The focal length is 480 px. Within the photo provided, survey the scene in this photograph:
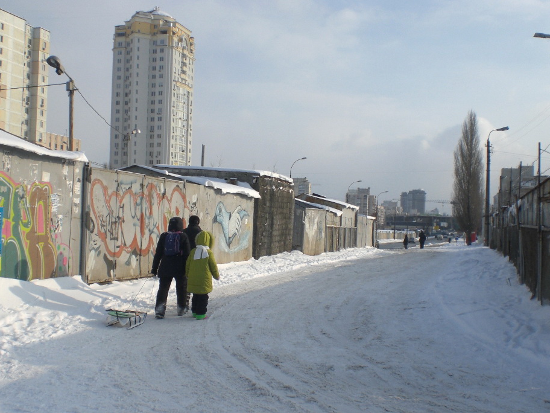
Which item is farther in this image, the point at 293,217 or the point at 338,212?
the point at 338,212

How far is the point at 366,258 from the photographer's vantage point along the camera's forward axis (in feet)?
87.2

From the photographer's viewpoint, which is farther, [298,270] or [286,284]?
[298,270]

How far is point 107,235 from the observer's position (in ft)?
35.4

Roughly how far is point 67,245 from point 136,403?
610 centimetres

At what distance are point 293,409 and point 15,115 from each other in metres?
87.4

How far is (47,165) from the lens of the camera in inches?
360

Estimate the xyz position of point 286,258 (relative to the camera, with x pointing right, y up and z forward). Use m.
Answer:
(0.51, -2.39, 21.71)

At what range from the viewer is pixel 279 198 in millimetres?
22312

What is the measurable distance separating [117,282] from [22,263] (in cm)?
268

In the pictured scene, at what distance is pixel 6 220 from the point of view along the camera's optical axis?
8197 mm

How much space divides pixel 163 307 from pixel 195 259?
0.96 m

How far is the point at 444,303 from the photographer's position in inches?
391

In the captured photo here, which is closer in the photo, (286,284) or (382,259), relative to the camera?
(286,284)

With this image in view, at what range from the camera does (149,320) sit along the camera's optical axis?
8.01 m

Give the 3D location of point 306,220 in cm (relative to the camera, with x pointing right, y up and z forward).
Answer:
(175, -78, 2620)

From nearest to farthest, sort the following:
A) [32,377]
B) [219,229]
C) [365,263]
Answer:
[32,377]
[219,229]
[365,263]

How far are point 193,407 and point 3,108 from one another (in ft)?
280

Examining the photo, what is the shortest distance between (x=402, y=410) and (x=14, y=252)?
23.2 ft

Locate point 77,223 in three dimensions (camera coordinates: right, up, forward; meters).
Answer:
(-4.12, -0.35, 9.95)

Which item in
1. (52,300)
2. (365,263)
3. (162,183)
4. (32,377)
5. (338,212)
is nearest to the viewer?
(32,377)

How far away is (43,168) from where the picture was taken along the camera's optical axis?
29.7ft

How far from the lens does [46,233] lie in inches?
359
